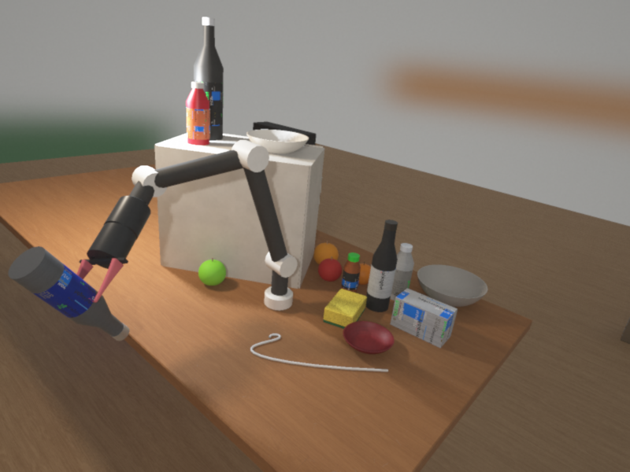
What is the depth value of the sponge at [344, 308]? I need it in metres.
0.999 m
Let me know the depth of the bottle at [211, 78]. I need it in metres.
1.106 m
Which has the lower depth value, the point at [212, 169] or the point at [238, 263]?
the point at [212, 169]
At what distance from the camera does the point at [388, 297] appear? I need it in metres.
1.066 m
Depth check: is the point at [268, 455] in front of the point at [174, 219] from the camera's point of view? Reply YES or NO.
YES
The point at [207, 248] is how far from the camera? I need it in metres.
1.139 m
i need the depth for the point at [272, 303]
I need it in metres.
1.025 m
